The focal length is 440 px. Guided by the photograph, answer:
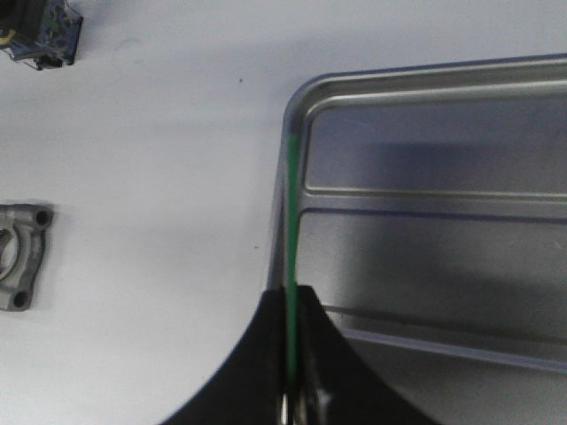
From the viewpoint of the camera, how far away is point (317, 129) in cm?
18.6

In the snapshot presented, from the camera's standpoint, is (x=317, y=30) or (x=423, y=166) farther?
(x=317, y=30)

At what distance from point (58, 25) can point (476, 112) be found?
0.23m

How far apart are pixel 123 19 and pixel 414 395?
0.24m

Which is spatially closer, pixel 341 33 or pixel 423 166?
pixel 423 166

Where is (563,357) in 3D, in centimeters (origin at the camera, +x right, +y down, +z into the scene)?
(8.6, 4.7, 13.4)

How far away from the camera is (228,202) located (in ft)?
0.64

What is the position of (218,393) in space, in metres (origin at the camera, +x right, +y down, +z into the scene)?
(-0.010, 0.030, 0.070)

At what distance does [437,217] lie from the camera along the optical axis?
0.522ft

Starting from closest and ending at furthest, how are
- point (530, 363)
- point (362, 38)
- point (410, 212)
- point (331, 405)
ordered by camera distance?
1. point (331, 405)
2. point (530, 363)
3. point (410, 212)
4. point (362, 38)

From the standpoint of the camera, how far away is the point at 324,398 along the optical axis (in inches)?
2.64

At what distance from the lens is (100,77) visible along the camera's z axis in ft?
0.81

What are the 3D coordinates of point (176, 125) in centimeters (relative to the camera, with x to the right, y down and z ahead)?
(-5.2, -3.8, 21.8)

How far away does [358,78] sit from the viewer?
0.18 meters

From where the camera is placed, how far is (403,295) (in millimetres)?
156

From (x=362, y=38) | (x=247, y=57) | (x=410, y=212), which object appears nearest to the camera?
(x=410, y=212)

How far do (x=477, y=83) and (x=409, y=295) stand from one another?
8.2cm

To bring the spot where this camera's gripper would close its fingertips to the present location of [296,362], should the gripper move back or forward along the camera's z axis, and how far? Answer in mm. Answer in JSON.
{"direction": "back", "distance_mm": 22}

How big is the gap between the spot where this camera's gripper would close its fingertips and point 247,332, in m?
0.03

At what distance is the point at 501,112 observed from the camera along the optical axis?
16.0 centimetres

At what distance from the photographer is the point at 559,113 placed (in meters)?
0.15

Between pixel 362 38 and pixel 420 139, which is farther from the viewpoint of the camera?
pixel 362 38

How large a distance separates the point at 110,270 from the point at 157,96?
0.09 m

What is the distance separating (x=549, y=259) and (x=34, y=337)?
22.6 centimetres

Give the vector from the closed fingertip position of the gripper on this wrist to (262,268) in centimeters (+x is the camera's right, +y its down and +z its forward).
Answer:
(-1.1, -0.4, 6.5)

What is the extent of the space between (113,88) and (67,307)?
0.12m

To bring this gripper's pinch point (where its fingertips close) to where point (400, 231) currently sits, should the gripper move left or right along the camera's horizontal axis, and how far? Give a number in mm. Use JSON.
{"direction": "right", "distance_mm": 41}
